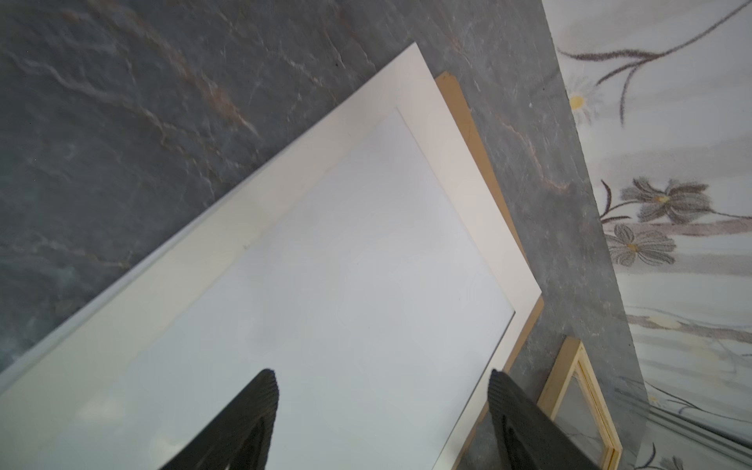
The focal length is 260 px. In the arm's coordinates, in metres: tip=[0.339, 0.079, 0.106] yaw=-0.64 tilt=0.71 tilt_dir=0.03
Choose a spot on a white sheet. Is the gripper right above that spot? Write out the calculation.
White sheet: at (361, 300)
Where the gripper would land: (299, 308)
Error right in the picture: about 0.047 m
Error up in the picture: about -0.003 m
Picture right, in the arm's axes = (cos(yaw), sin(yaw)) = (cos(-0.64), sin(-0.64)) = (0.802, -0.597)
Picture up, in the arm's axes = (-sin(yaw), cos(yaw)) = (0.597, 0.802)
Move = error right * picture right + error up * picture up = 0.047 * (0.802, -0.597) + (-0.003) * (0.597, 0.802) = (0.036, -0.030) m
Target = tip + move = (0.339, 0.079) + (0.036, -0.030) = (0.375, 0.049) m
Length of the move = sqrt(0.036^2 + (-0.030)^2) = 0.047 m
Lined up (within 0.02 m)? 0.047 >= 0.02, so no
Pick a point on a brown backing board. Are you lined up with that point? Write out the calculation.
Brown backing board: at (447, 84)
Where the gripper would land: (299, 308)
Error right in the picture: about 0.139 m
Error up in the picture: about 0.172 m
Picture right, in the arm's axes = (cos(yaw), sin(yaw)) = (cos(-0.64), sin(-0.64)) = (0.802, -0.597)
Picture up, in the arm's axes = (-sin(yaw), cos(yaw)) = (0.597, 0.802)
Move = error right * picture right + error up * picture up = 0.139 * (0.802, -0.597) + 0.172 * (0.597, 0.802) = (0.214, 0.055) m
Target = tip + move = (0.339, 0.079) + (0.214, 0.055) = (0.553, 0.134) m
Length of the move = sqrt(0.214^2 + 0.055^2) = 0.221 m
Lined up (within 0.02 m)? 0.221 >= 0.02, so no
